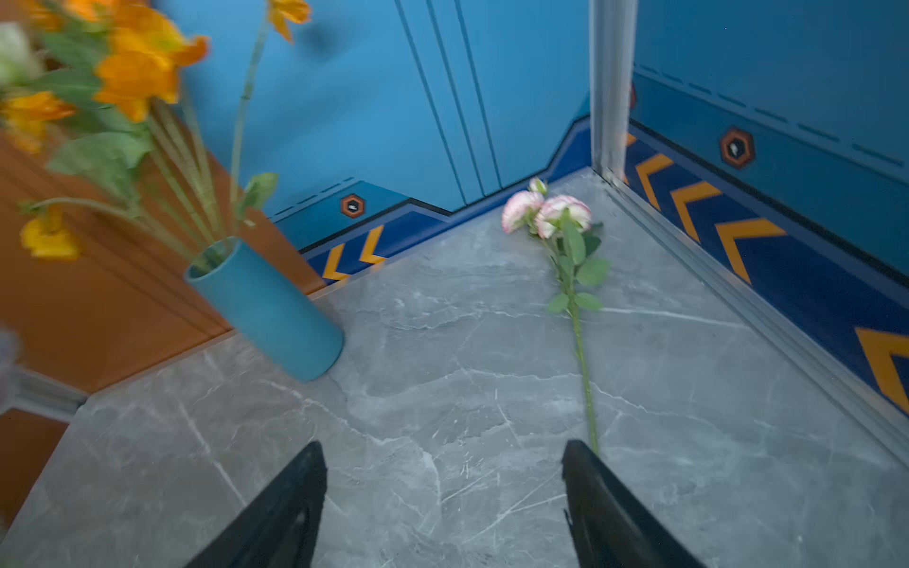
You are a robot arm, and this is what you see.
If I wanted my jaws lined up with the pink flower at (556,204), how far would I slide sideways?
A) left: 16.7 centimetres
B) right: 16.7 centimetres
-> B
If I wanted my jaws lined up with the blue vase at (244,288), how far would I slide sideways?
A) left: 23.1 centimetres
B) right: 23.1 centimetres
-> A
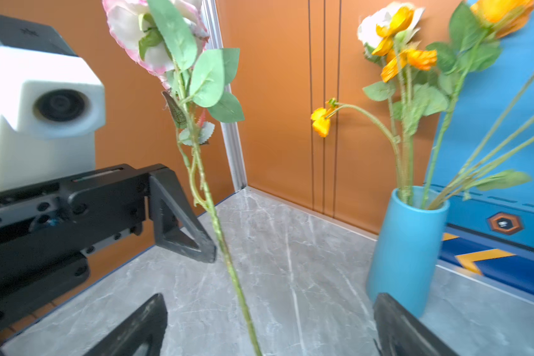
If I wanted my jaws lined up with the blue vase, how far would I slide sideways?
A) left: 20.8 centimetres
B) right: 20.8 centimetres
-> B
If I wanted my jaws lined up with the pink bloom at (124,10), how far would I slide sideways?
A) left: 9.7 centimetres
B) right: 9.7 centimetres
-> A
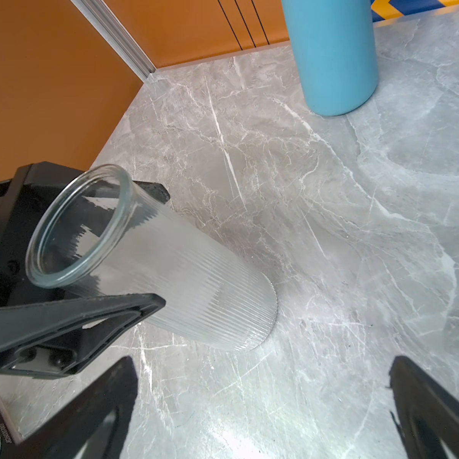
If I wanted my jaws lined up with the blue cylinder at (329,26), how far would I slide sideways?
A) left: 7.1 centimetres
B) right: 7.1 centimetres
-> B
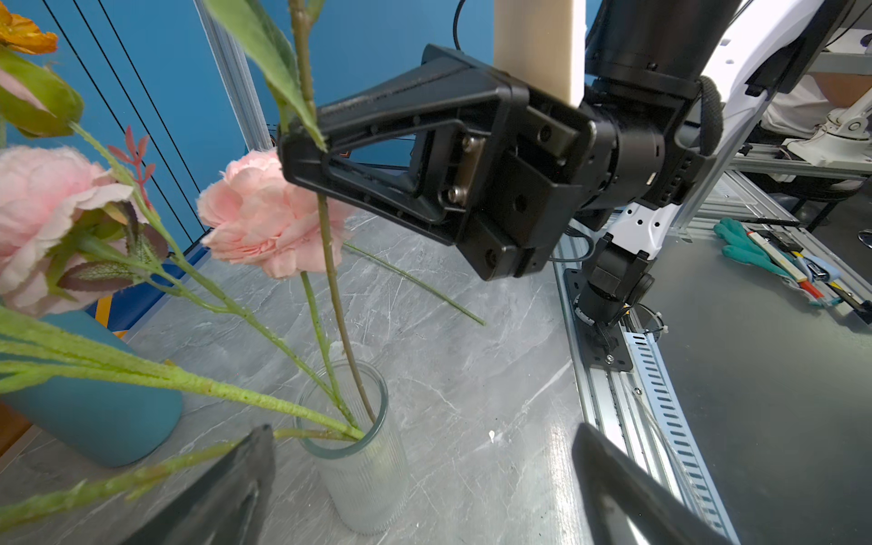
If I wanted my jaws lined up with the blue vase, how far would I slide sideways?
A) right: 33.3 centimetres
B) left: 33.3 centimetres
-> B
